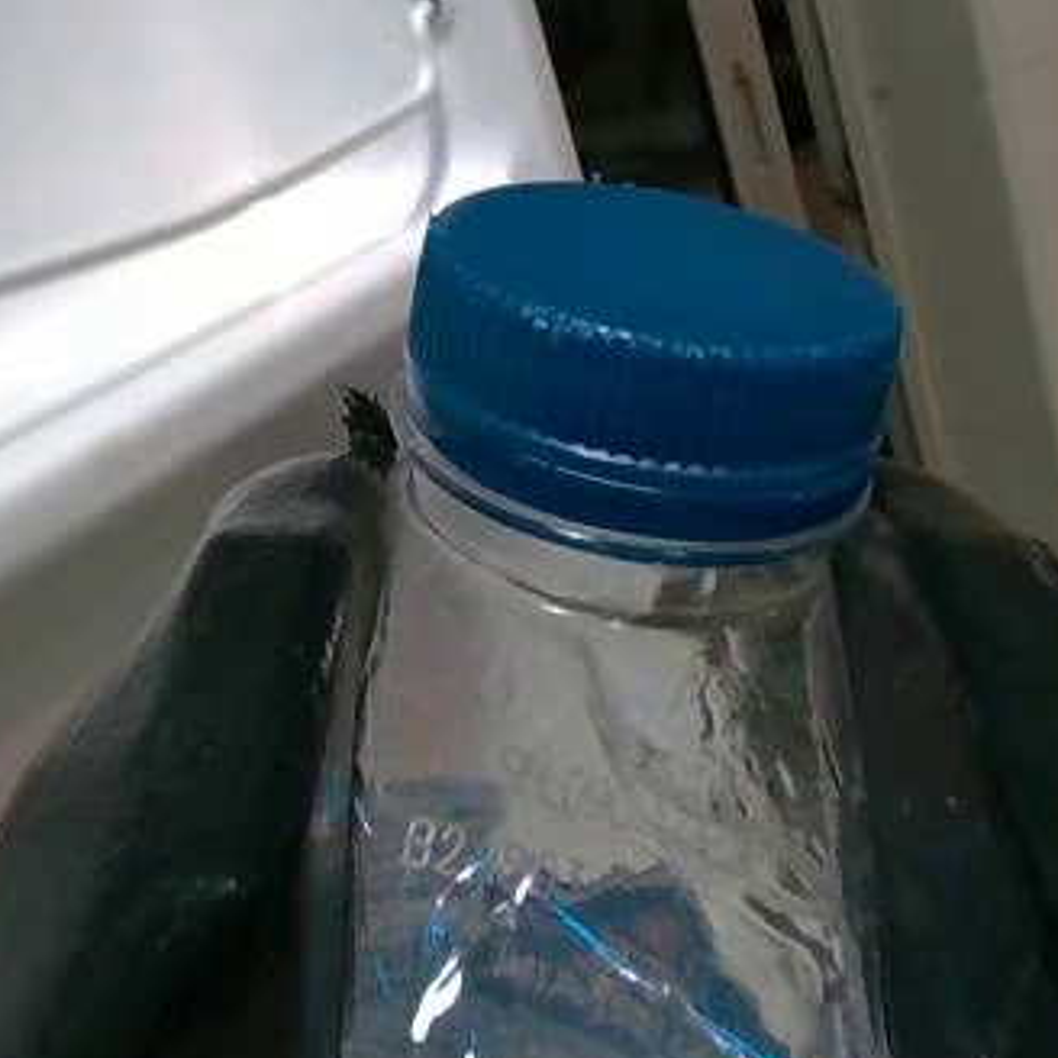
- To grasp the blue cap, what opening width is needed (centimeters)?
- 2.8 cm
